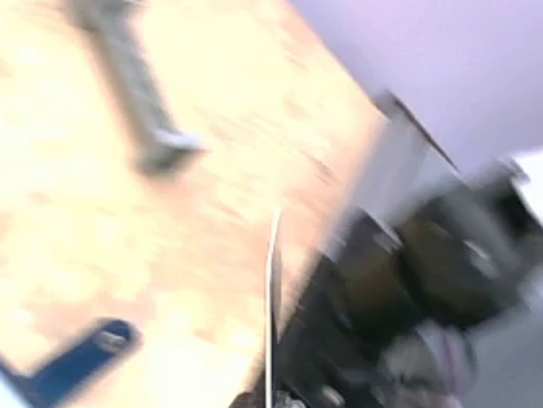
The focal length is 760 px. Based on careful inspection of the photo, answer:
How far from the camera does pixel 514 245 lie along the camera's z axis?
423 mm

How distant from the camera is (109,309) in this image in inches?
15.59

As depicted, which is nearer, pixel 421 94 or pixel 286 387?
pixel 286 387

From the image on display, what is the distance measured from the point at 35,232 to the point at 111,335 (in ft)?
0.26

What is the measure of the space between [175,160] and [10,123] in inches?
4.00

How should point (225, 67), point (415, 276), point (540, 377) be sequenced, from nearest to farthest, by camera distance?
point (415, 276) → point (225, 67) → point (540, 377)

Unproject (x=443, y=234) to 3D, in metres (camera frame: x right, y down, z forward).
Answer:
(0.099, 0.018, 0.433)

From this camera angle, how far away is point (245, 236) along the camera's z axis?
50.3cm

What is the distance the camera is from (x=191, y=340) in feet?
1.39

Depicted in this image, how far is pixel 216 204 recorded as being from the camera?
0.50 meters

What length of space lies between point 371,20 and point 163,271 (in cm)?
38.3

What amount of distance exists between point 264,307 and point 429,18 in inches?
13.92

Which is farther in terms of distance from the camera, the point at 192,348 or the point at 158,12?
the point at 158,12

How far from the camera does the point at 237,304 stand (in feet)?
1.52

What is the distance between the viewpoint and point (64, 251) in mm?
396

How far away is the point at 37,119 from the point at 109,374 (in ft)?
0.49

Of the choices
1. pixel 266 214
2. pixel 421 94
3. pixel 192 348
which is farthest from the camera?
pixel 421 94

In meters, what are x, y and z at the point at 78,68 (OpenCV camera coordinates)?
(-0.116, -0.080, 0.474)

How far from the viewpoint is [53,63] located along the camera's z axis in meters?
0.46

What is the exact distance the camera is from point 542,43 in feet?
2.22

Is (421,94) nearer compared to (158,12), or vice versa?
(158,12)

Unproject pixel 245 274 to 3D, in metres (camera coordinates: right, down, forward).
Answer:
(-0.016, 0.046, 0.484)

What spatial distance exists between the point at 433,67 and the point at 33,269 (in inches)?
18.46
